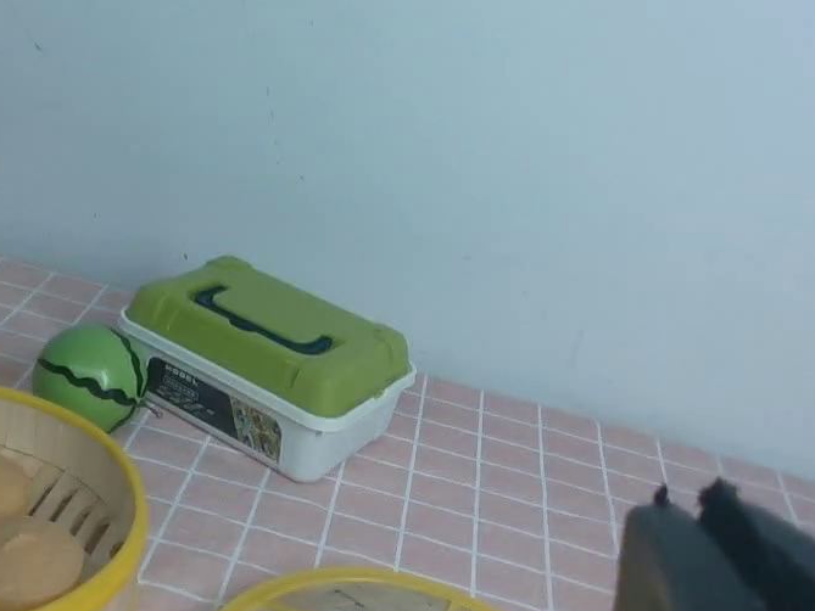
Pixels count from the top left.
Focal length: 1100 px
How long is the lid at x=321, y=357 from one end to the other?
About 18.3 centimetres.

